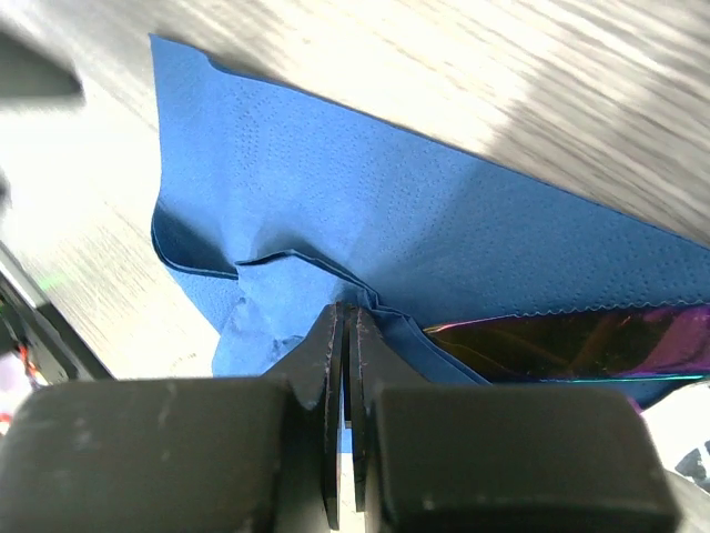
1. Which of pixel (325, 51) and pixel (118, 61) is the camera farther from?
pixel (118, 61)
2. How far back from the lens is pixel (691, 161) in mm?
85
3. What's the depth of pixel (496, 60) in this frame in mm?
98
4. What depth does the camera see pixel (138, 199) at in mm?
211
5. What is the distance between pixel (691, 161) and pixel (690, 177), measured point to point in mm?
3
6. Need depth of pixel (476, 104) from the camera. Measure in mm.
105
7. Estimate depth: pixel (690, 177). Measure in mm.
86
